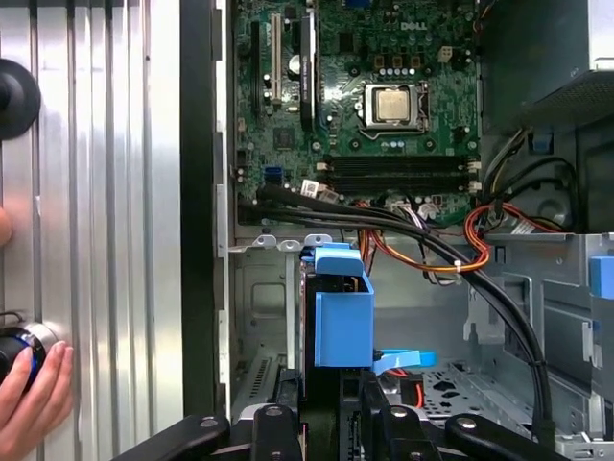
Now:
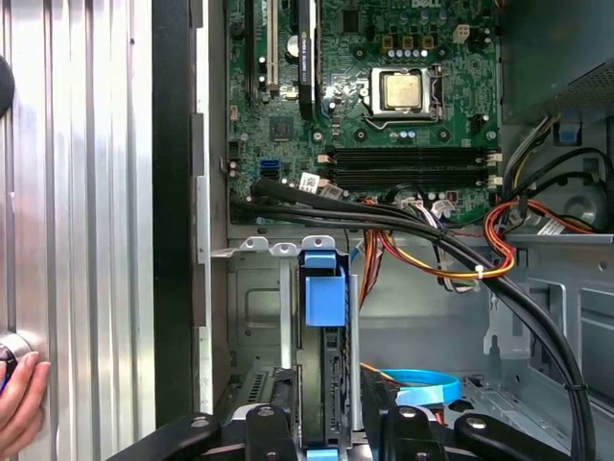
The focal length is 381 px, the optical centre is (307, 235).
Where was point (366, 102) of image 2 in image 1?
[360, 115]
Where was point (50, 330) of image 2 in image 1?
[73, 321]
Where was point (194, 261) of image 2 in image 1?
[215, 255]
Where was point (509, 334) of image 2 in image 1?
[486, 322]
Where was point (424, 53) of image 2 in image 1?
[412, 71]
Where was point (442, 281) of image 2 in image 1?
[427, 275]
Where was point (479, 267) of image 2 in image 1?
[457, 262]
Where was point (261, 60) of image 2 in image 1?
[266, 77]
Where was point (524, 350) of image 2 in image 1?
[499, 335]
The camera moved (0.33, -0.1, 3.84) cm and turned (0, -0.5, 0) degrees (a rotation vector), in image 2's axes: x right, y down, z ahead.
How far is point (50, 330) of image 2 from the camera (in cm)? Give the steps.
Match in image 1: (73, 321)
Lens distortion: small
Without the rotation = (73, 321) rotated by (0, 0.5, 0) degrees = (78, 321)
Parallax in x = 78 - 50 = 28 px
Pixels from centre = 78 - 307 = -229 px
Depth = (focal length · move right - pixels from centre · move ahead) / parallax = (381 · 0.33 - (-229) · 3.84) / 28 = (125.73 - (-879.36)) / 28 = 1005.09 / 28 = 35.9 cm
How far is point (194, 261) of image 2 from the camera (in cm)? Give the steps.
Match in image 1: (215, 255)
Lens distortion: small
Without the rotation = (215, 255) rotated by (0, 0.5, 0) degrees = (219, 255)
Parallax in x = 219 - 194 = 25 px
Pixels from centre = 219 - 307 = -88 px
Depth = (focal length · move right - pixels from centre · move ahead) / parallax = (381 · 0.33 - (-88) · 3.84) / 25 = (125.73 - (-337.92)) / 25 = 463.65 / 25 = 18.5 cm
